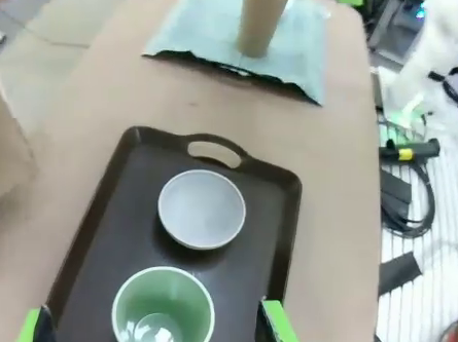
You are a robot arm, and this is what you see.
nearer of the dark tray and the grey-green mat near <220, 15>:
the dark tray
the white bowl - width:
4.5 inches
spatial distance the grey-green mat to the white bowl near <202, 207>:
19.9 inches
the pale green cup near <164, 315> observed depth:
18.0 inches
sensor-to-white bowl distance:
20.7 inches
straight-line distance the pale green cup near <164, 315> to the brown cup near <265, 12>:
21.0 inches
